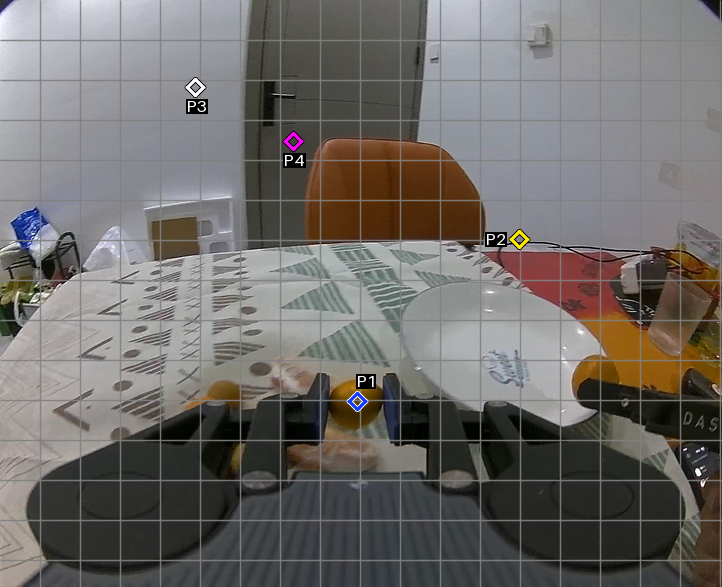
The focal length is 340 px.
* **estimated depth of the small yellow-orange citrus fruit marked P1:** 5.1 inches
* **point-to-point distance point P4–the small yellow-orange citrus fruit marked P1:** 62.9 inches
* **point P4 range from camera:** 57.9 inches
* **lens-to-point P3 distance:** 46.7 inches
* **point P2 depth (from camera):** 42.3 inches
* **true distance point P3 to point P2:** 60.4 inches
